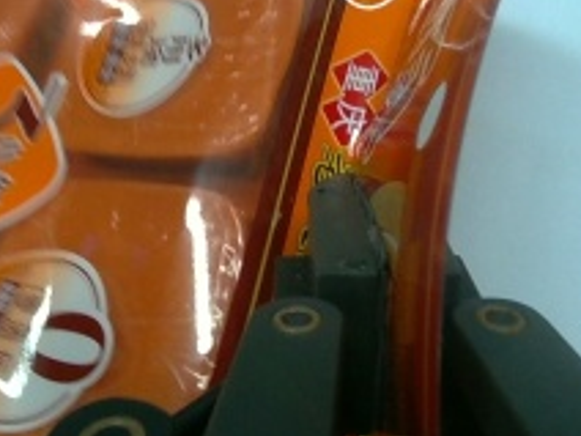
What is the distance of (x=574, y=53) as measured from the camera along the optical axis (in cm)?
16.1

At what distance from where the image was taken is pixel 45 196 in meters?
0.132

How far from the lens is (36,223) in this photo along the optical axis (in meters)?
0.129

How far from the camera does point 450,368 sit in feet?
0.236

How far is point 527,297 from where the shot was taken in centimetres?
14.3

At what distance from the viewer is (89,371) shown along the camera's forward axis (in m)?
0.112

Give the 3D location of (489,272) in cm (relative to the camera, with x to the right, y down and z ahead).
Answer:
(4.9, 1.3, 14.6)

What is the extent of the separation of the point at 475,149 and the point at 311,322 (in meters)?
0.101

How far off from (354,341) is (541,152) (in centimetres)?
10.0

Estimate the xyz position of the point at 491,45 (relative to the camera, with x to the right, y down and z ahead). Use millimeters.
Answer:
(58, -49, 166)

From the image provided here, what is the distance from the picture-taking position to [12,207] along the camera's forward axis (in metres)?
0.131

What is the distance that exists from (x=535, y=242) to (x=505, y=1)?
0.241 feet

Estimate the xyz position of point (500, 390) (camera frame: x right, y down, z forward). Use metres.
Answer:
(0.021, 0.017, 0.060)

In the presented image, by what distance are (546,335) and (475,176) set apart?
0.091m

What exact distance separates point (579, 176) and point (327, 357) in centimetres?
11.3

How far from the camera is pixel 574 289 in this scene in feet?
0.466

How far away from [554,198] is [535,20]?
55mm

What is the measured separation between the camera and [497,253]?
147 mm
